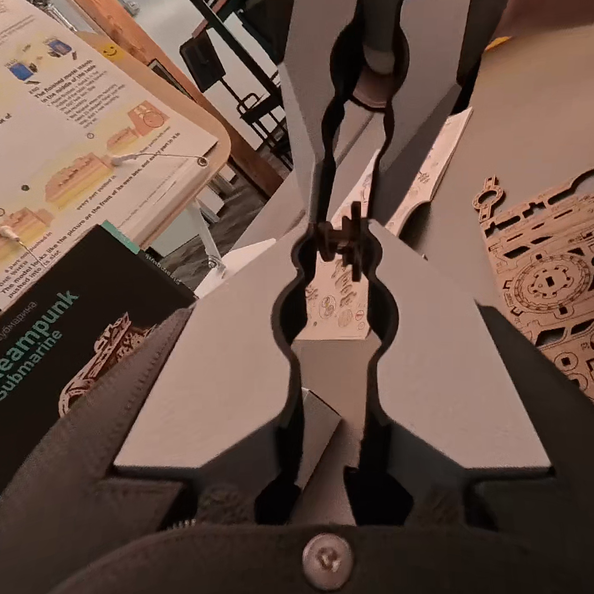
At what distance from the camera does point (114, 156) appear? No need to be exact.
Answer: 48 cm.
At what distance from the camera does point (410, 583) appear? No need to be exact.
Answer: 5 cm.
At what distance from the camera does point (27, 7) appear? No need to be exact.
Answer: 50 cm.
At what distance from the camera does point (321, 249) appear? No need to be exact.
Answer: 14 cm.
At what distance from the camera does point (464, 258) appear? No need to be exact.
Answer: 29 cm.
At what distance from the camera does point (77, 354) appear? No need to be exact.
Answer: 36 cm.
